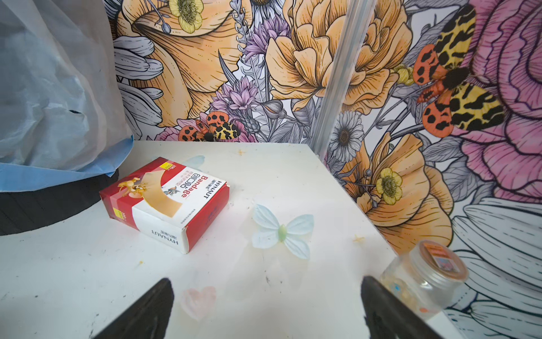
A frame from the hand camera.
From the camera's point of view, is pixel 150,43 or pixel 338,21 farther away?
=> pixel 338,21
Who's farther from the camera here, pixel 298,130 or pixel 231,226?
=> pixel 298,130
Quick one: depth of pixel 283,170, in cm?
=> 42.9 centimetres
